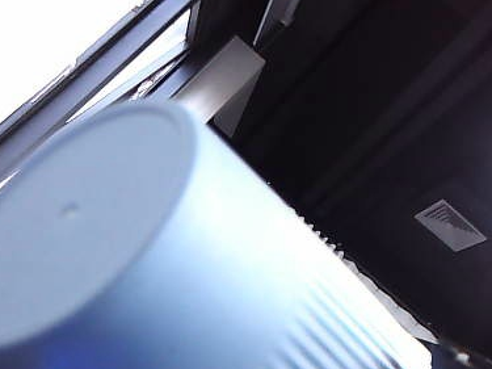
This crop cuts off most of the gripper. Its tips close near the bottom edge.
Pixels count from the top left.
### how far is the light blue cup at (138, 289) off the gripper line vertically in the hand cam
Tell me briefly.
0.032 metres up in the wrist view.

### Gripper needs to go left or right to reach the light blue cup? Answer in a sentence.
Pretty sure it's left.

